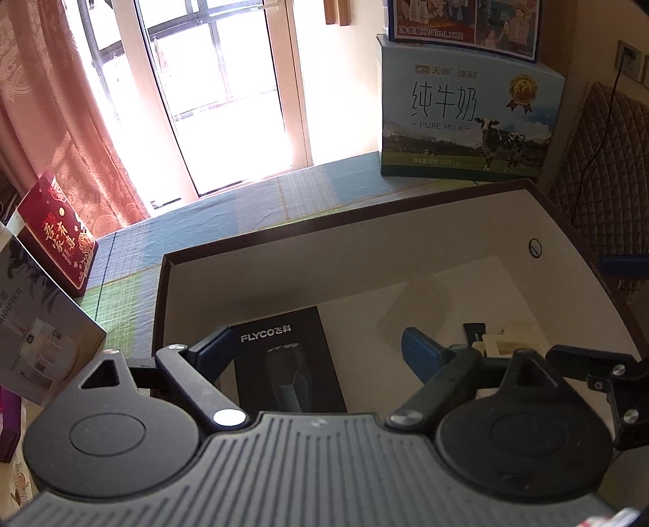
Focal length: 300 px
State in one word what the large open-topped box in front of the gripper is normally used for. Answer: Storage
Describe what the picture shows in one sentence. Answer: A two-fingered black gripper is held over a large open box with a dark FLYCO carton inside, on a checked cloth near a bright window with other packaged goods around it.
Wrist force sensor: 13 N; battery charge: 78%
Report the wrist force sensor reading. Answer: 13 N
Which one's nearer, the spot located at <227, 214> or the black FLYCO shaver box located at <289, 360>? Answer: The black FLYCO shaver box
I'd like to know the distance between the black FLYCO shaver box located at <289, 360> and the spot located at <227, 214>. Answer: 27.1 cm
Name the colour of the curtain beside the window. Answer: Pink
